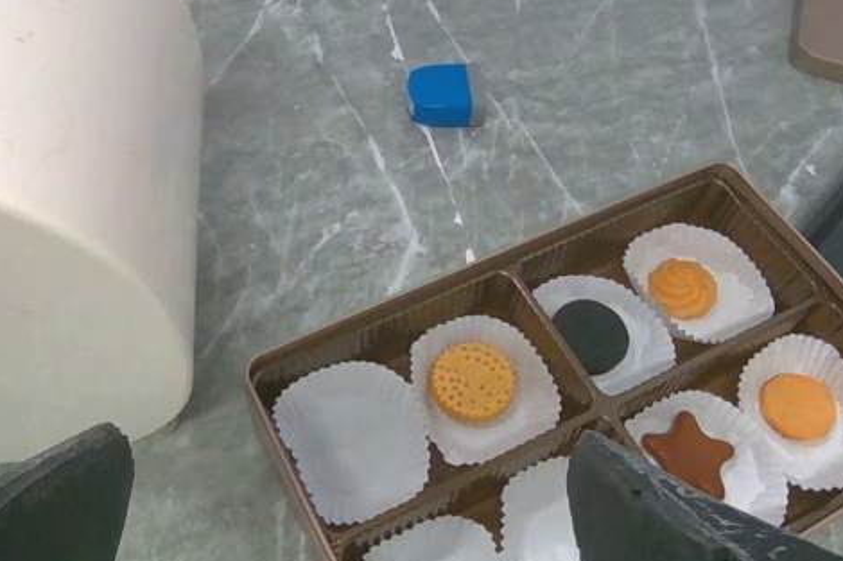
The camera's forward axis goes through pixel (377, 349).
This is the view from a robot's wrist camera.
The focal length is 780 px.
**Question:** What are the camera-frame x, y, z coordinates of the brown star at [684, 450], in meters? The axes are x right, y down, z forward.
**Answer:** 0.167, 0.055, 0.420

